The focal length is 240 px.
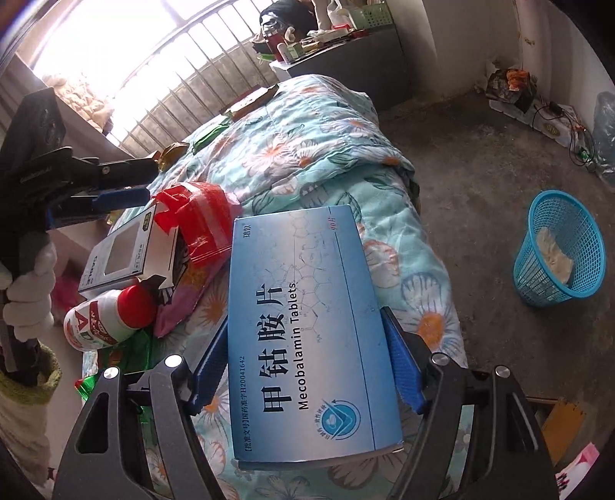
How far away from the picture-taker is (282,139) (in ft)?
0.767

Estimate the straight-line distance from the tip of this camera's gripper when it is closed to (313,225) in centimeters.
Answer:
5.2

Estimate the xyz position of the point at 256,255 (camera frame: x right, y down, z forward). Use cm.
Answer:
(-2.5, 0.1, 12.1)

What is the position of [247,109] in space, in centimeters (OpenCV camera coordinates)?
(-9.3, -23.3, 32.4)

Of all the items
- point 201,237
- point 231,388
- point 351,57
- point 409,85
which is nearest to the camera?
point 231,388

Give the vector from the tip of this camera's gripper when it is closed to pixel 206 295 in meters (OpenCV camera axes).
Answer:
(-0.086, 0.000, 0.060)

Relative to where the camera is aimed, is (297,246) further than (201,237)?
No

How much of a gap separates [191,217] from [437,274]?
0.189m

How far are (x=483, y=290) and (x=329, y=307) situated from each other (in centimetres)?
61.2

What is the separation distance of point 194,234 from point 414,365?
17.8 cm

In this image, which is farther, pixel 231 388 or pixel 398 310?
pixel 398 310

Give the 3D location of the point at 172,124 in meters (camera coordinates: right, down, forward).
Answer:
(-1.321, -1.291, 1.816)

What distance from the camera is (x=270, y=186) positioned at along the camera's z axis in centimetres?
20.2

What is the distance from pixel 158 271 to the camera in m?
0.181

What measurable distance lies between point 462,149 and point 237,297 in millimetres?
971

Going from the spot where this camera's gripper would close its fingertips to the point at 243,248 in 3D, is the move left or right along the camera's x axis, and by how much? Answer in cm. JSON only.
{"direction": "left", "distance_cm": 3.4}

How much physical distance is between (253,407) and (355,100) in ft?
1.774

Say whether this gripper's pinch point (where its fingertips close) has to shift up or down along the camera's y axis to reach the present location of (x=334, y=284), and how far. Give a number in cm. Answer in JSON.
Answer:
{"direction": "up", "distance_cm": 2.3}

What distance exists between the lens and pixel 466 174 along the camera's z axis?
65.5 cm

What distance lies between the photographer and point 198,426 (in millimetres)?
134

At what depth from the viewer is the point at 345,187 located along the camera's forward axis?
0.176 metres

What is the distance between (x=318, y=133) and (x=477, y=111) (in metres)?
1.114

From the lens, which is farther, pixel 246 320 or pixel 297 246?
pixel 297 246

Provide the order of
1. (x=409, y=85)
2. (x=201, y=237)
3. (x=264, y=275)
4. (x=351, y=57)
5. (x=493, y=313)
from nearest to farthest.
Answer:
(x=264, y=275) → (x=201, y=237) → (x=493, y=313) → (x=351, y=57) → (x=409, y=85)

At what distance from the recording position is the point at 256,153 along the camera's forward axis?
23.9 cm

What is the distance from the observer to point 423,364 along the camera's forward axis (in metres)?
0.072

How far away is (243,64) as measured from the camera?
5.233ft
